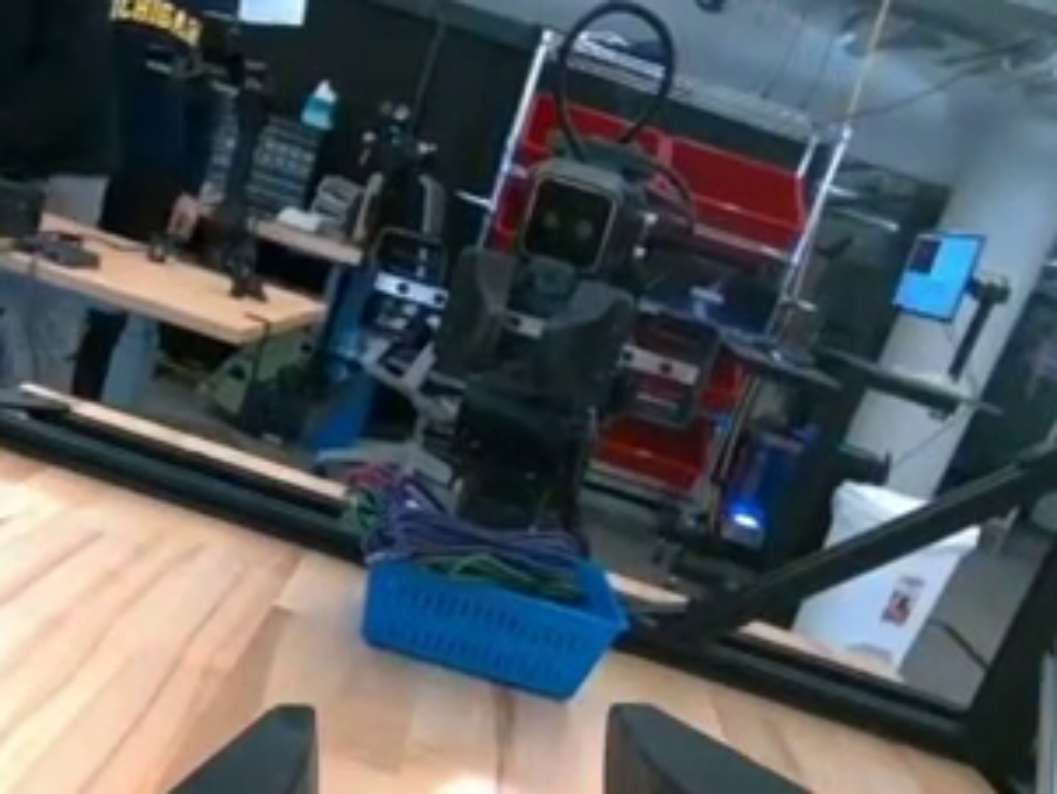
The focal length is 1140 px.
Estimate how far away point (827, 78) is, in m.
4.44
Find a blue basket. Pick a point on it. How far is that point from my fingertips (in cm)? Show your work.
Where the fingertips would meet: at (471, 764), depth ≈ 11.0 cm
Blue basket: at (523, 641), depth ≈ 62.8 cm
Ahead = object depth − fingertip depth = 62.8 − 11.0 = 51.8 cm
Right of the fingertips ≈ 7.6 cm
Down from the fingertips ≈ 2.3 cm
Total distance = √(ahead² + right² + down²) = √(51.8² + 7.6² + 2.3²) = 52.4 cm
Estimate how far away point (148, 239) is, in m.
2.48
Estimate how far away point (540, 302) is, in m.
0.58
